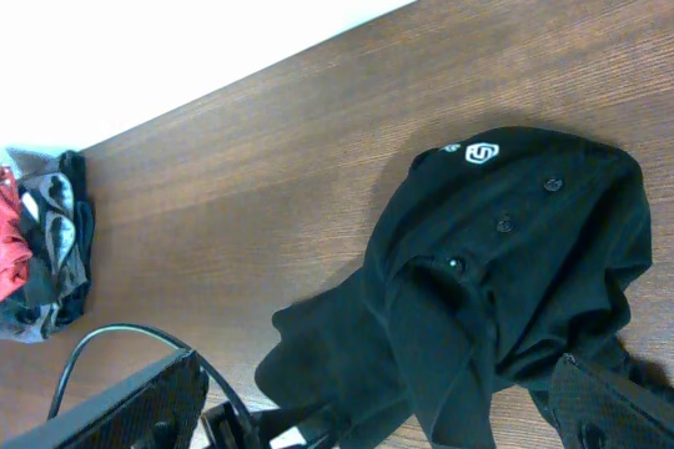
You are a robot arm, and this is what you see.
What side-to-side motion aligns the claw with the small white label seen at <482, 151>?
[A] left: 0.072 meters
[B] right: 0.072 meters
B
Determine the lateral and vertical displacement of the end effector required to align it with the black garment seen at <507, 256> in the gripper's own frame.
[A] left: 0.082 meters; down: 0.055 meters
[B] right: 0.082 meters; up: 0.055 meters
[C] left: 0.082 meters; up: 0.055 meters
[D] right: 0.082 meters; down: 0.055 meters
D
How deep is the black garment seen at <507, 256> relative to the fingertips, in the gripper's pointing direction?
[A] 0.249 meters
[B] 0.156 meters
B
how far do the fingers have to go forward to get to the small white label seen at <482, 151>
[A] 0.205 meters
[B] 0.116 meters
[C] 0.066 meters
A
